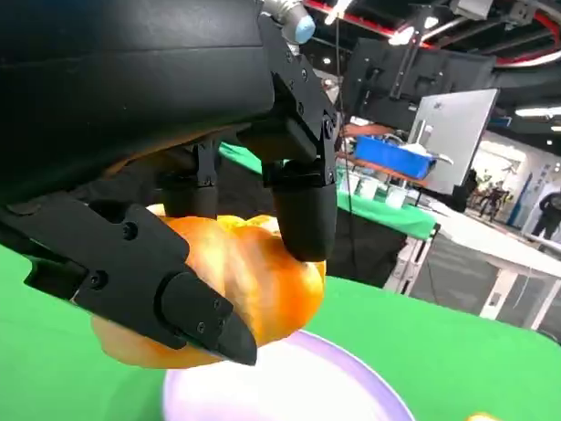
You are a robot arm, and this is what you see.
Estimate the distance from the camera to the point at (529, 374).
46.5 centimeters

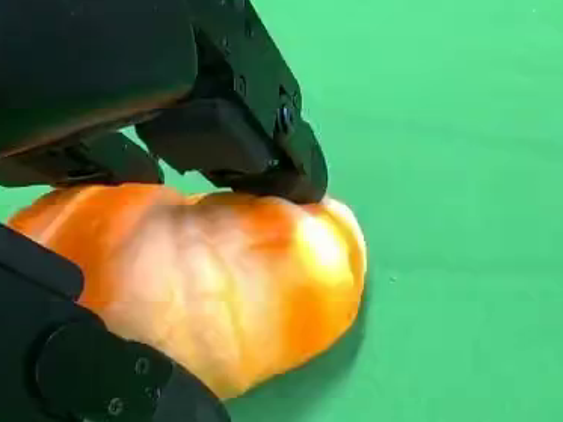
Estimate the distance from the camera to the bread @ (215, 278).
13.8 centimeters

